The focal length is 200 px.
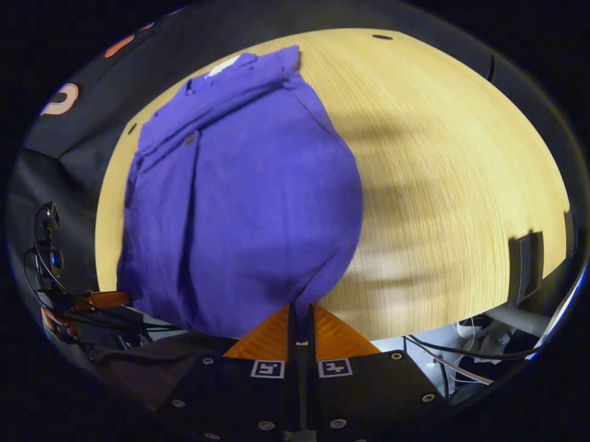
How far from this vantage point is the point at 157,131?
0.974ft

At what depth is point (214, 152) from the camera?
8.77 inches

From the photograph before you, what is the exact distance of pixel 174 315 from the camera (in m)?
0.189

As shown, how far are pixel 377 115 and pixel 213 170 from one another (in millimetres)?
200

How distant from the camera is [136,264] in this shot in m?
0.235

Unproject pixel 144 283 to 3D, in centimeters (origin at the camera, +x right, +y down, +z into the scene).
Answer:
(-23.0, 10.5, 22.1)

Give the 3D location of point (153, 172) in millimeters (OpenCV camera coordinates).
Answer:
(-243, -98, 267)

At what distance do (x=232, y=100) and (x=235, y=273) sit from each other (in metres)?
0.262

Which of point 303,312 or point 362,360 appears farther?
point 303,312

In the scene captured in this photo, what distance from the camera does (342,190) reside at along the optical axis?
165 mm

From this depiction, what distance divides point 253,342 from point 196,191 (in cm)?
19.8

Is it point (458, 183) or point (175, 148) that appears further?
point (175, 148)

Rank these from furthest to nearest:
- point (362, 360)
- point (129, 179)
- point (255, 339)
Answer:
1. point (129, 179)
2. point (255, 339)
3. point (362, 360)

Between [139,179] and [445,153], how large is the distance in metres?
0.465

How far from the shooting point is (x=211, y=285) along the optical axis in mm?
183

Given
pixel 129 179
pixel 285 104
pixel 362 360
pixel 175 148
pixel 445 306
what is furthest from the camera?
pixel 129 179

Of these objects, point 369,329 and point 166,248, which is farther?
point 166,248

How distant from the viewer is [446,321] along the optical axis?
113 millimetres

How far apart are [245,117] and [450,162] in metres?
0.248

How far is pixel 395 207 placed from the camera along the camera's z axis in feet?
0.492

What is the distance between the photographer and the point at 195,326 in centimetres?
17.5

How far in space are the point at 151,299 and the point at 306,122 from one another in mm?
332

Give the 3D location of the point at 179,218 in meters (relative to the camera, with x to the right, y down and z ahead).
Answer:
(-0.140, -0.005, 0.210)
